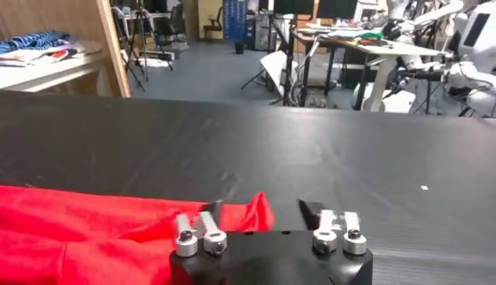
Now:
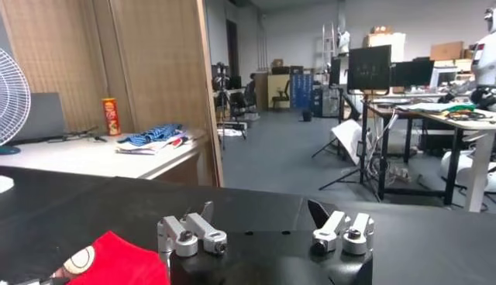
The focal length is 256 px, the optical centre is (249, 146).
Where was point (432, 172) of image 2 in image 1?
[345, 103]
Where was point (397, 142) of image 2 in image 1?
[320, 76]
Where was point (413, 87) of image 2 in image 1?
[338, 20]
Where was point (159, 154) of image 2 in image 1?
[31, 67]
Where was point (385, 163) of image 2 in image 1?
[306, 92]
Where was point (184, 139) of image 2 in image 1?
[71, 51]
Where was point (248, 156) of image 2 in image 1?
[174, 88]
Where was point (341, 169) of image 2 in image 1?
[268, 100]
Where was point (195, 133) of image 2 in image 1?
[89, 46]
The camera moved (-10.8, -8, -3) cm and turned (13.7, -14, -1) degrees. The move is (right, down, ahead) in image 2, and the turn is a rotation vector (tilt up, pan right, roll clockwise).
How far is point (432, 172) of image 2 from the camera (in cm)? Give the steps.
Match in image 1: (345, 103)
Lens distortion: small
Without the rotation = (345, 103) rotated by (-13.7, 14, 1) degrees = (424, 166)
Parallax in x = 424 - 432 = -8 px, too small to triangulate
Depth ≈ 266.9 cm
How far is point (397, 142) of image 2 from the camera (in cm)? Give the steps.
Match in image 1: (320, 76)
Lens distortion: small
Without the rotation = (320, 76) rotated by (-13.7, 14, 1) degrees = (391, 137)
Parallax in x = 391 - 397 = -6 px, too small to triangulate
Depth ≈ 344.4 cm
